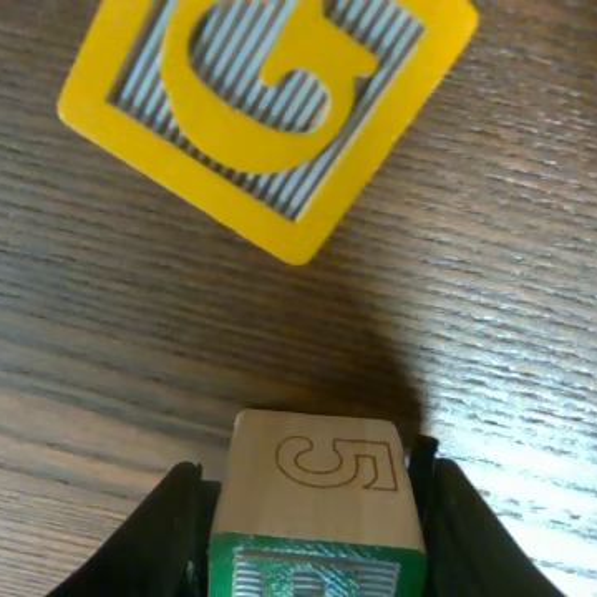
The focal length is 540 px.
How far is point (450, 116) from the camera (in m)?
0.082
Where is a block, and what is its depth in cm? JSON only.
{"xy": [315, 528], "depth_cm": 7.3}
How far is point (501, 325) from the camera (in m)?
0.094
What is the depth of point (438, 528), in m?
0.072
